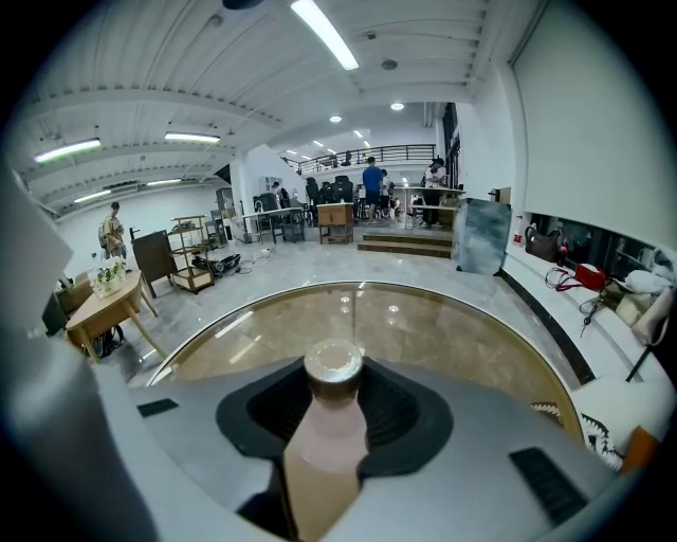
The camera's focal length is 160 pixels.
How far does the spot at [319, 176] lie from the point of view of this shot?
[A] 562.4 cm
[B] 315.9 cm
A

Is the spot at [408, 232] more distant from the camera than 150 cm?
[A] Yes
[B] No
A

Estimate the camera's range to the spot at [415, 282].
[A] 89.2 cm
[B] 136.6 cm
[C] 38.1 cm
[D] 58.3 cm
B

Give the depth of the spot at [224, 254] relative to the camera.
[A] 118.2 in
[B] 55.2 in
A

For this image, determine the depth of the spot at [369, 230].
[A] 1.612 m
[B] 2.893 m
B

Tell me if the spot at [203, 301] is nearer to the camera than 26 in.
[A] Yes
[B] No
B

